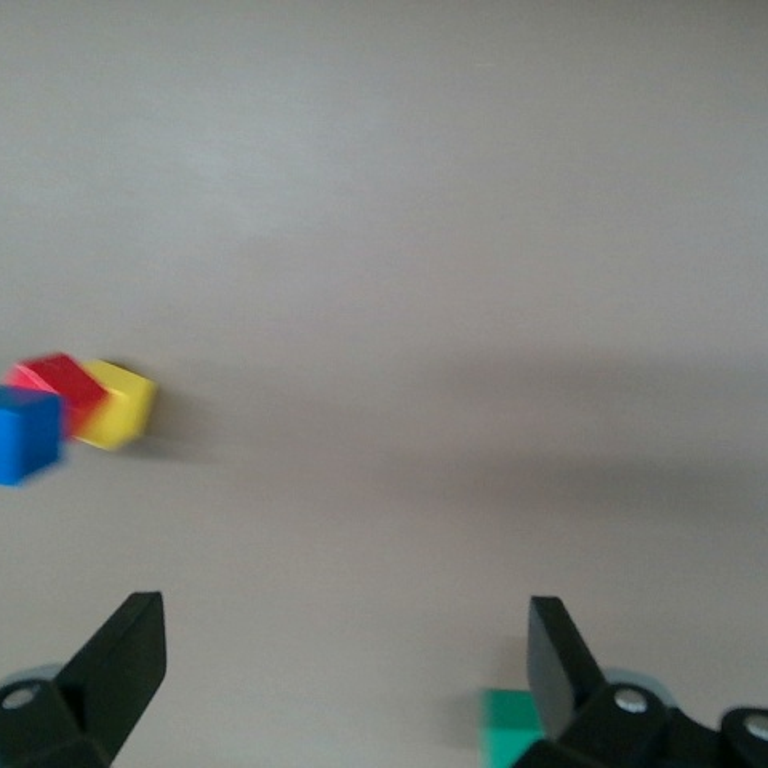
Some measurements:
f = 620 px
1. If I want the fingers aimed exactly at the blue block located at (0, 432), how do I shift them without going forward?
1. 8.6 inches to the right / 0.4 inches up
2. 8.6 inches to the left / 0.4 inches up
2
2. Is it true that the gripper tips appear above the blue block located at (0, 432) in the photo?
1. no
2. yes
1
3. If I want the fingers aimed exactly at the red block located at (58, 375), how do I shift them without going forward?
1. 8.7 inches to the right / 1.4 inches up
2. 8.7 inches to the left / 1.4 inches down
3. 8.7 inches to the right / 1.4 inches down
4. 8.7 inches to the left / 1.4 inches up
4
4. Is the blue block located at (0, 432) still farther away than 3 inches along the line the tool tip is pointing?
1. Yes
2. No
1
